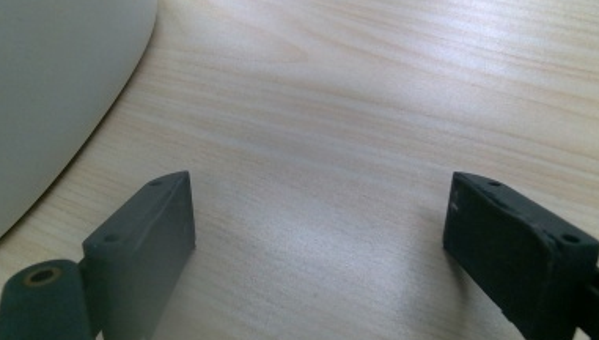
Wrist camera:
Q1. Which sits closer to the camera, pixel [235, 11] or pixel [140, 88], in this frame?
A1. pixel [140, 88]

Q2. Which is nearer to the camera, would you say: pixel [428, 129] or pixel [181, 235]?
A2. pixel [181, 235]

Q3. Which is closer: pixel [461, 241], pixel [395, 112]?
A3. pixel [461, 241]

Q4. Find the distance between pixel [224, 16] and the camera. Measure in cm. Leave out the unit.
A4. 17.1

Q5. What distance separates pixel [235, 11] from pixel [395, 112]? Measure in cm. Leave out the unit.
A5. 9.6

